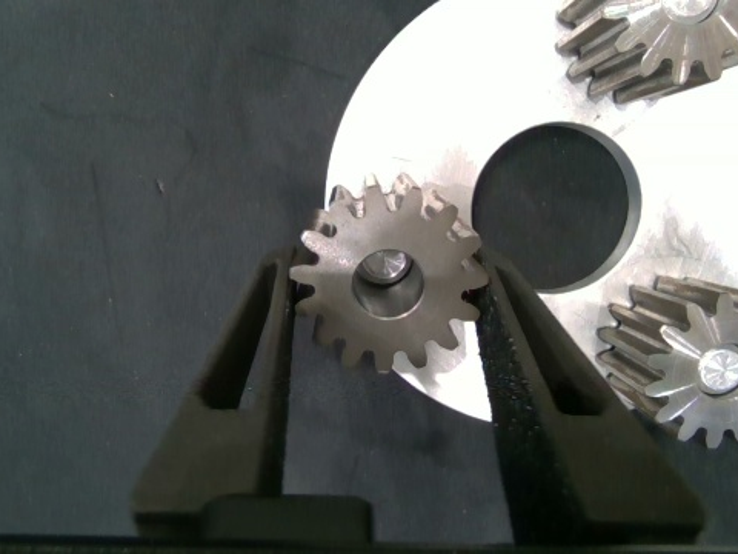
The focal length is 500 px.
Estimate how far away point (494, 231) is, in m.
0.157
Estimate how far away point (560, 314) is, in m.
0.153
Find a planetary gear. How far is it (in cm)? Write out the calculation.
Pixel: (700, 367)
Edges: (682, 439), (720, 287)
Size in pixels = sqrt((720 - 682)^2 + (439 - 287)^2) = 157 px
Actual size ≈ 4.1 cm
Depth = focal length * actual size / size in pixels = 500 * 4.1 / 157 = 13.1 cm
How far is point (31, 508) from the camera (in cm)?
17.6
